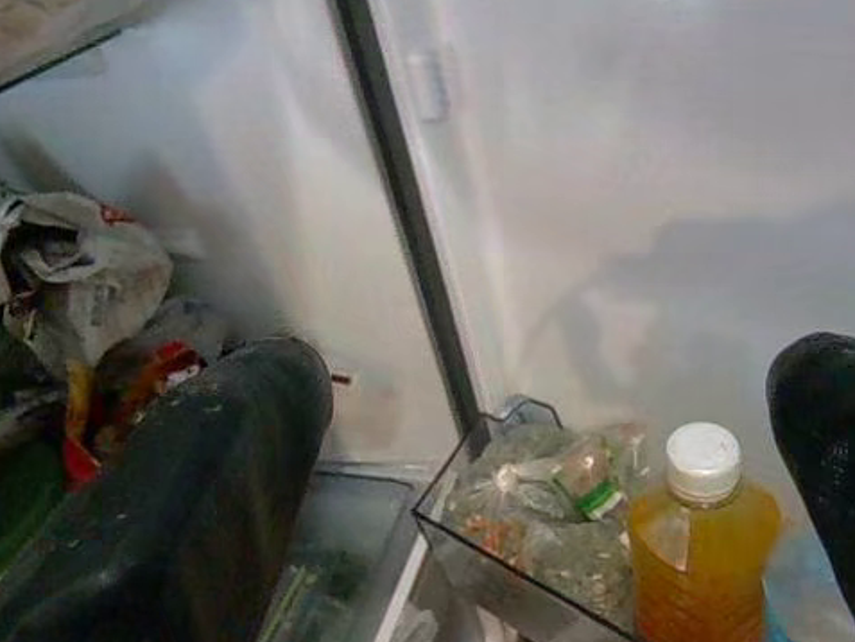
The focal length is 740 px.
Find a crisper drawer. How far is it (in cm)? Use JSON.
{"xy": [506, 585], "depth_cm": 46.5}
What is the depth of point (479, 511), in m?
0.472
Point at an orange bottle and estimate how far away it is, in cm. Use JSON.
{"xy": [705, 531], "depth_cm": 31.4}
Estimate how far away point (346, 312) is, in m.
0.522
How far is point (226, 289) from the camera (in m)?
0.536
